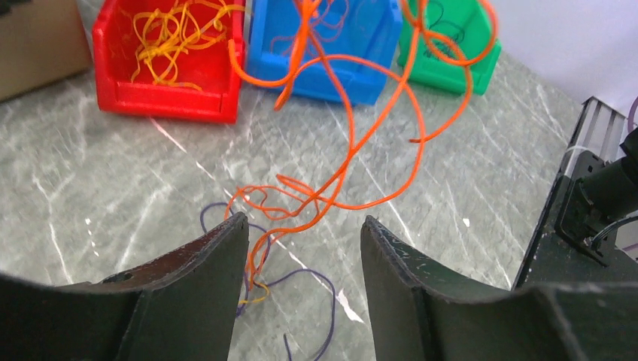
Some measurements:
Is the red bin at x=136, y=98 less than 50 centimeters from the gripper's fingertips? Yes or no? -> yes
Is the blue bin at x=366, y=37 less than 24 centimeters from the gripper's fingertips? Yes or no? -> no
